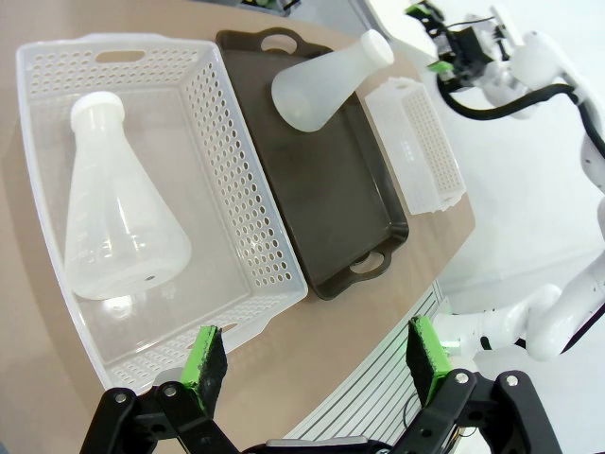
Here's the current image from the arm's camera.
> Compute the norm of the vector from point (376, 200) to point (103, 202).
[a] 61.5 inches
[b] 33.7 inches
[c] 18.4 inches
c
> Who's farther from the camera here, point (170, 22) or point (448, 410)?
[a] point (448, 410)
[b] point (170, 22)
b
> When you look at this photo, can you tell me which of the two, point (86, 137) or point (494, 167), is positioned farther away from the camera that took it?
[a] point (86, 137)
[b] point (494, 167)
b
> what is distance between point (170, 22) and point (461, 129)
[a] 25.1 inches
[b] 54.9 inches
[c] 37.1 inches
b
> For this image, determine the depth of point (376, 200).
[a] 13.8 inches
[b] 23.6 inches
b
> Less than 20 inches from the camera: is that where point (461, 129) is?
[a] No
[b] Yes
a
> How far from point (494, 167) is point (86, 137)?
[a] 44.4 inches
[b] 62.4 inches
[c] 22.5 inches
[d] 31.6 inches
b
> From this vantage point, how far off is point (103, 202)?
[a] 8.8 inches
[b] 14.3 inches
a
